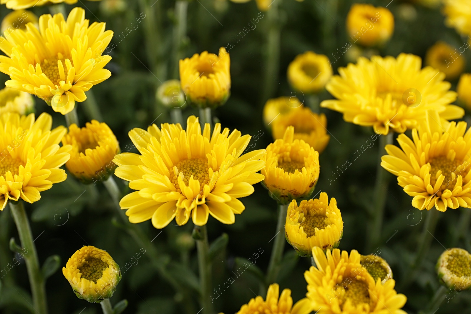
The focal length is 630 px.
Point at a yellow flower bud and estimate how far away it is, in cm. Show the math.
Position in the image: (91, 151)
Endpoints: (91, 120), (91, 182)
Apparent size = 182 − 120 = 62 px
True size ≈ 2.2 cm
Depth = focal length × true size / apparent size = 630 × 2.2 / 62 = 22.4 cm
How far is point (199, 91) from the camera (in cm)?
23.1
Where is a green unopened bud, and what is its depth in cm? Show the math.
Position in the image: (376, 267)
Endpoints: (361, 255), (391, 278)
Apparent size = √((391 − 361)² + (278 − 255)²) = 38 px
True size ≈ 1.3 cm
Depth = focal length × true size / apparent size = 630 × 1.3 / 38 = 21.6 cm
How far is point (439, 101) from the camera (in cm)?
23.9
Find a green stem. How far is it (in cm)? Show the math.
Position in the image: (379, 195)
Endpoints: (371, 251), (389, 132)
Apparent size = √((389 − 371)² + (251 − 132)²) = 120 px
True size ≈ 5.1 cm
Depth = focal length × true size / apparent size = 630 × 5.1 / 120 = 26.8 cm
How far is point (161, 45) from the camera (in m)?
0.327
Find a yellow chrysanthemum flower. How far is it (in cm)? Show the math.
Position in the image: (188, 174)
Endpoints: (116, 175), (263, 165)
Apparent size = √((263 − 116)² + (175 − 165)²) = 147 px
True size ≈ 4.7 cm
Depth = focal length × true size / apparent size = 630 × 4.7 / 147 = 20.1 cm
